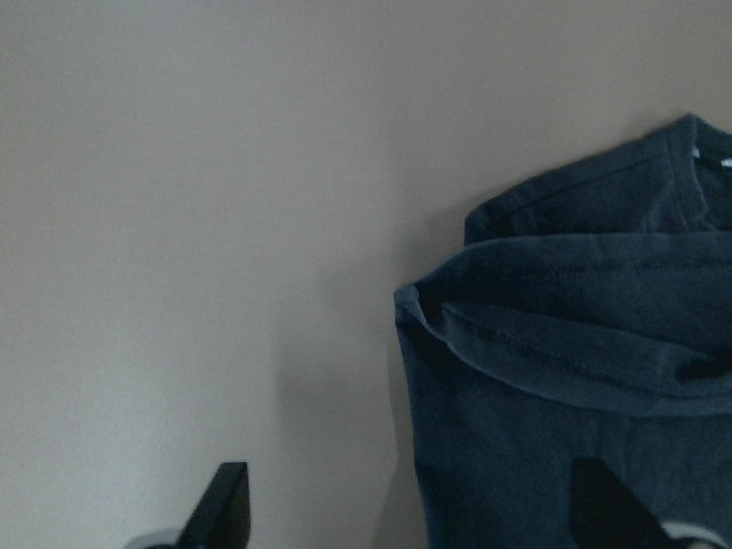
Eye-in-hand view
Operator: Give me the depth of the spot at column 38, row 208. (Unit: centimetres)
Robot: 26.1 centimeters.
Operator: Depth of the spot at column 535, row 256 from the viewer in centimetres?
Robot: 26.6 centimeters.
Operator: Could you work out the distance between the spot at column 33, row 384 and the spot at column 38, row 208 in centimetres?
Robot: 8.5 centimeters.
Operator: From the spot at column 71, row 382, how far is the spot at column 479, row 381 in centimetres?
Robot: 18.9 centimeters.
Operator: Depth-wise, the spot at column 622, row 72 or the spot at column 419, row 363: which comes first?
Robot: The spot at column 419, row 363.
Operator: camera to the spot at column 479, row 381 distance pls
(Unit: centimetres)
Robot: 25.4 centimeters.
